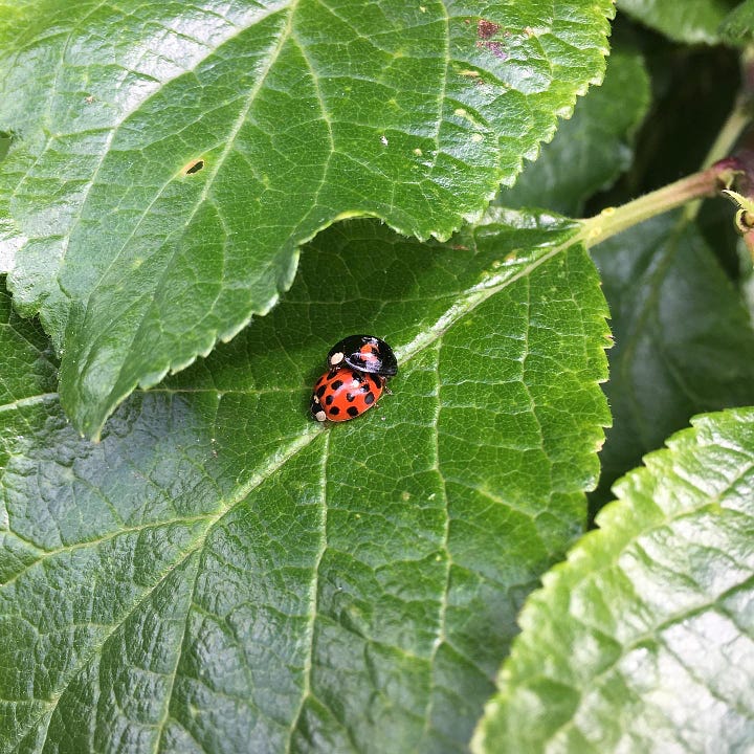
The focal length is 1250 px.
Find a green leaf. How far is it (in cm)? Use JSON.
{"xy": [589, 142], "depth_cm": 14.1}
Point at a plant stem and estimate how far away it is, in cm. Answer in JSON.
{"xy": [653, 204], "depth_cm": 11.7}
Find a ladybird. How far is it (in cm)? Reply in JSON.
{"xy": [345, 394], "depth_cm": 10.2}
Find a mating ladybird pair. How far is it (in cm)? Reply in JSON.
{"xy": [353, 378], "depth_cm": 10.1}
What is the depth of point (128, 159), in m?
0.10
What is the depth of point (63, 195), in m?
0.10
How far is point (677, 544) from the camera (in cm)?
9.4
